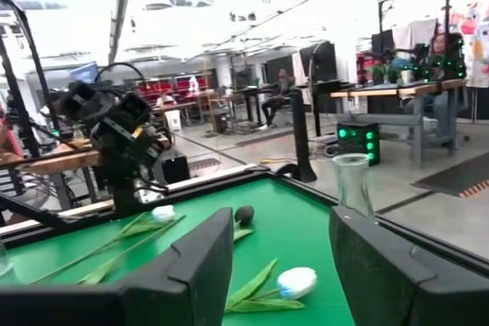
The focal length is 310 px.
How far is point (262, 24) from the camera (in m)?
5.553
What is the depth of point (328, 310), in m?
0.331
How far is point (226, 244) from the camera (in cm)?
8.6
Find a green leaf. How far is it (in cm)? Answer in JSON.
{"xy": [276, 305], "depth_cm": 34.5}
